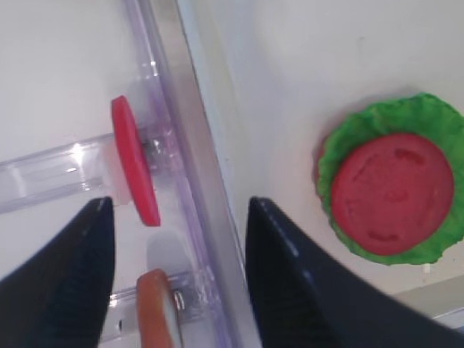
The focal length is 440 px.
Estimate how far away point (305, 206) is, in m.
0.320
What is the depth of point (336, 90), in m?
0.306
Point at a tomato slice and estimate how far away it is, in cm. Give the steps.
Pixel: (393, 186)
Edges: (349, 235), (437, 148)
Size in pixels = √((437 - 349)² + (235 - 148)²) = 124 px
Real size ≈ 8.0 cm
Depth = focal length × real size / size in pixels = 440 × 8.0 / 124 = 28.4 cm
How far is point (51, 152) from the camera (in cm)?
30.5
